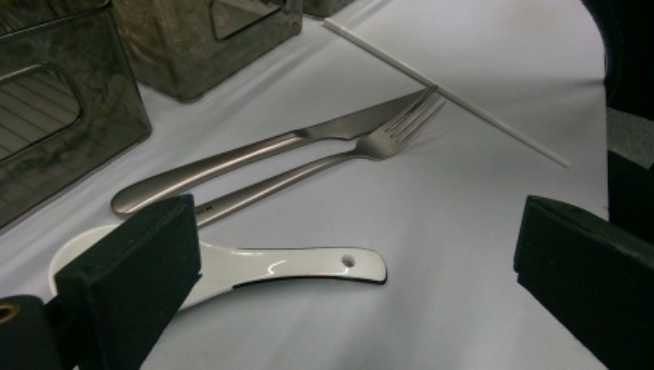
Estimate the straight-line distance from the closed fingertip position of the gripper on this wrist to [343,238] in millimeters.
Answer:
61

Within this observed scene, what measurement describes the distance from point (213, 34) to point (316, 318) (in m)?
0.190

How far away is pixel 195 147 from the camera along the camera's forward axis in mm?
205

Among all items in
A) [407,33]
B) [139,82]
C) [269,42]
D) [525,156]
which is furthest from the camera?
[407,33]

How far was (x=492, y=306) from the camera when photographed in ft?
0.496

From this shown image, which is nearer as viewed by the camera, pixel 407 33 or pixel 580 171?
pixel 580 171

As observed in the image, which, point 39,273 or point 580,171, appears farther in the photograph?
point 580,171

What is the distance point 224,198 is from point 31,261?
8.8 cm

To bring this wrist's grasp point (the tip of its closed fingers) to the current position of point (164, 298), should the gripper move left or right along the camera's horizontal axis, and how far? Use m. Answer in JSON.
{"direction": "left", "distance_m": 0.047}

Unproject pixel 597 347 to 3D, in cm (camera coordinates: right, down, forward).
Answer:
(5.4, 3.2, 6.6)

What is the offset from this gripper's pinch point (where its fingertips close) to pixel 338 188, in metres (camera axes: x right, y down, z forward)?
(-0.003, -0.004, 0.079)

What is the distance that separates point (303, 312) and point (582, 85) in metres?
0.315

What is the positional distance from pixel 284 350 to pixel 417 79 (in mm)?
231

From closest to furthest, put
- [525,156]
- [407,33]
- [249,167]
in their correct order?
[249,167] < [525,156] < [407,33]

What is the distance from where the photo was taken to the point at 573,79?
299mm

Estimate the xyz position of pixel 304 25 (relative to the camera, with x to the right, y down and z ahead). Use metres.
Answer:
(-0.021, -0.158, 0.331)

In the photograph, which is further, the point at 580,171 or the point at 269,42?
the point at 269,42

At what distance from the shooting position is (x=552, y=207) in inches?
3.01

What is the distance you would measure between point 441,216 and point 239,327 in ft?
0.384

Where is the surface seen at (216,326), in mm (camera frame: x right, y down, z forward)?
(-45, 58, 136)

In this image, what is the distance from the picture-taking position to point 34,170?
0.520 ft

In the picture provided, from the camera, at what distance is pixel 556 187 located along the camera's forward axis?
0.675ft

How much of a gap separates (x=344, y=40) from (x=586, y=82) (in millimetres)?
222

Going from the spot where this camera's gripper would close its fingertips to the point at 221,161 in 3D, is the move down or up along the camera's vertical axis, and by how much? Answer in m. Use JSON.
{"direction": "up", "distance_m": 0.020}

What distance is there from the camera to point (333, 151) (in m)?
0.211

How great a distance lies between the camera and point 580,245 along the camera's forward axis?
68 mm

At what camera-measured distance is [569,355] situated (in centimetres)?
14.0
